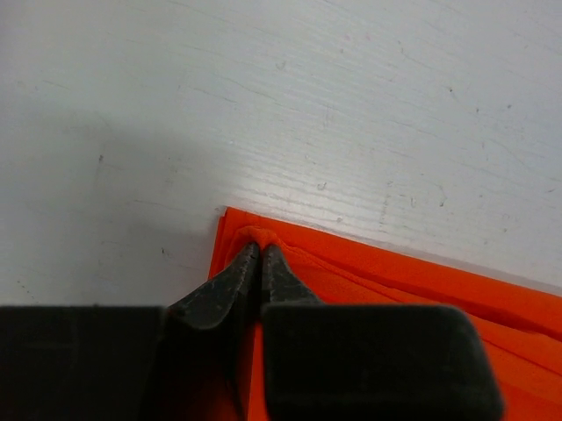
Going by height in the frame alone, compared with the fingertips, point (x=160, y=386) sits lower.
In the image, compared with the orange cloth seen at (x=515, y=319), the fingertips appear higher.
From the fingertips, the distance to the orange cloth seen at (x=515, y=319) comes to 15.0 centimeters.
